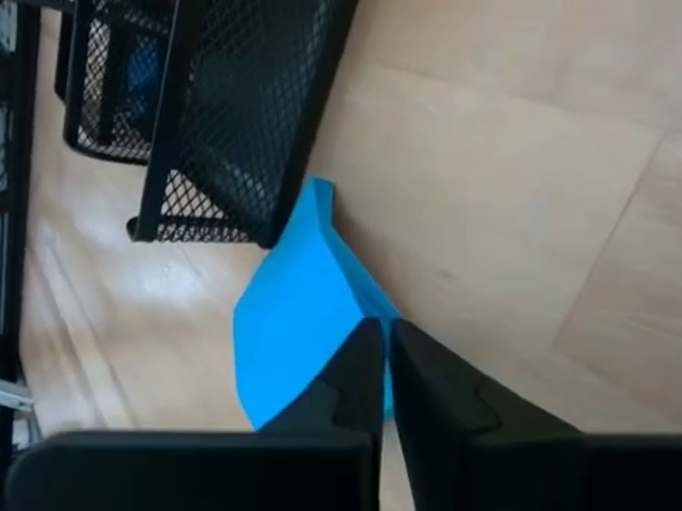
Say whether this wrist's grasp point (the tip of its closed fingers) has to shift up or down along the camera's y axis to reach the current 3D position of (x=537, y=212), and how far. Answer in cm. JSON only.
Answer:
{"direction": "up", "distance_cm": 2.7}

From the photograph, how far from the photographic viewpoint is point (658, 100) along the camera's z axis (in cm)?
7.1

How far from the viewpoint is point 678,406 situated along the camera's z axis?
0.071 m

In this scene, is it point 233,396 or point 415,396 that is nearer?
point 415,396

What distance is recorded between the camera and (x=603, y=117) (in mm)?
77

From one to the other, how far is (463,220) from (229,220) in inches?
3.04

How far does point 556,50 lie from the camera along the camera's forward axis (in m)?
0.081

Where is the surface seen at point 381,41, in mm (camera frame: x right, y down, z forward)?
(10, -51, 108)

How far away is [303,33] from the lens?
12.4 cm

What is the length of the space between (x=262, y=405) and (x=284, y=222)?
0.052m

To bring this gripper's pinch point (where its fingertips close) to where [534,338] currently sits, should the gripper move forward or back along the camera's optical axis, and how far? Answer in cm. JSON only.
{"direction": "back", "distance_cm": 2.3}

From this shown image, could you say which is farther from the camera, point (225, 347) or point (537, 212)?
point (225, 347)

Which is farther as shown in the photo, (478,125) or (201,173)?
(201,173)

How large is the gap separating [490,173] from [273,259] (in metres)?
0.063

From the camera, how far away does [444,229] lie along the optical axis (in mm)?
99

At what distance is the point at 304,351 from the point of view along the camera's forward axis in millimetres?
115

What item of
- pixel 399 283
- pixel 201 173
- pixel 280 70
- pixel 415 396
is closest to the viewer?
pixel 415 396

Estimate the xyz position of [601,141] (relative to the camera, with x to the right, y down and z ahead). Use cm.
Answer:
(4.4, -1.9, 7.7)

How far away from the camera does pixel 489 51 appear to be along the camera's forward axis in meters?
0.090

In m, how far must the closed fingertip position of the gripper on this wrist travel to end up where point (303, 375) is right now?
0.023

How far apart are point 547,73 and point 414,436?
7.0cm

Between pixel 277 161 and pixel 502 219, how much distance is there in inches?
2.59

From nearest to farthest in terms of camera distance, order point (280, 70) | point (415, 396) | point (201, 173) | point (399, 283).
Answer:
point (415, 396) → point (399, 283) → point (280, 70) → point (201, 173)

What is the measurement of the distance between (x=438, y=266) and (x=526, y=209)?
0.023 metres

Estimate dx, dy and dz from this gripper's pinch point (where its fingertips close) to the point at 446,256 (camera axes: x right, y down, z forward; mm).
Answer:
(13, -19, -10)

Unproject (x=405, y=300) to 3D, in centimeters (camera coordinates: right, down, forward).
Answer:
(1.5, 1.0, 10.7)

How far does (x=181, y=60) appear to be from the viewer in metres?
0.129
